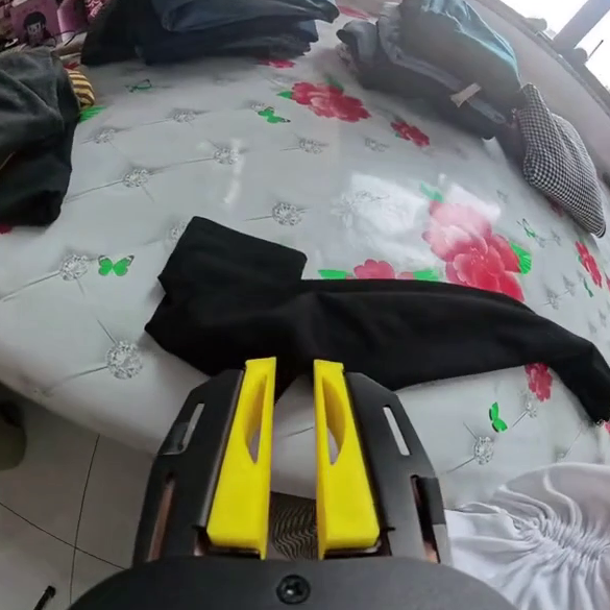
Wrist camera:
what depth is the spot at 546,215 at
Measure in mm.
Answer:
536 mm
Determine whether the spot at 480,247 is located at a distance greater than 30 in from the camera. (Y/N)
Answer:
N
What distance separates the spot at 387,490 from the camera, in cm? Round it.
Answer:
6 cm
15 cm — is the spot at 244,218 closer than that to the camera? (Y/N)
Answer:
N
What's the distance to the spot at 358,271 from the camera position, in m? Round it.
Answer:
0.31 m
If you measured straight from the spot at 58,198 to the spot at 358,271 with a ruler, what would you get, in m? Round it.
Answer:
0.33 m
